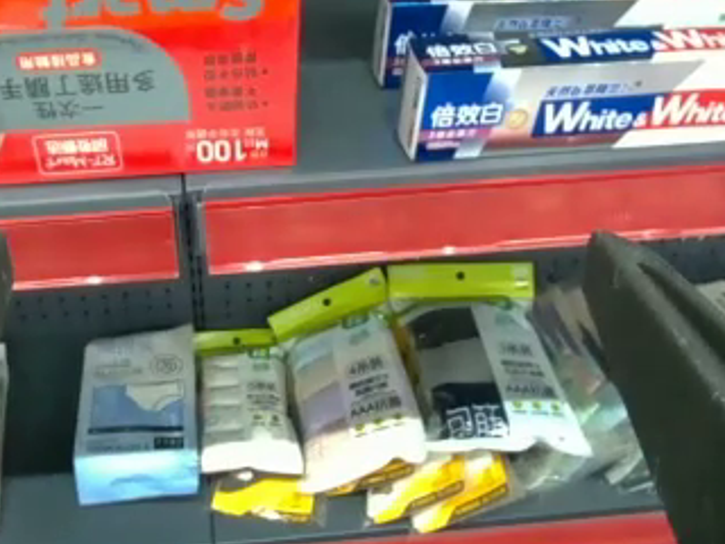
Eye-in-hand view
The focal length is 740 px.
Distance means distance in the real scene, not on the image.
point column 207, row 80 to point column 479, row 230 straight line: 17.5 centimeters.
point column 479, row 230 vs point column 594, row 409 nearer camera: Point column 479, row 230.
point column 322, row 459 or point column 207, row 80 farther away: Point column 322, row 459.
point column 624, row 69 distance to camera: 43.0 centimeters.
Euclidean distance point column 44, row 132 to point column 594, row 409: 64.7 centimeters.
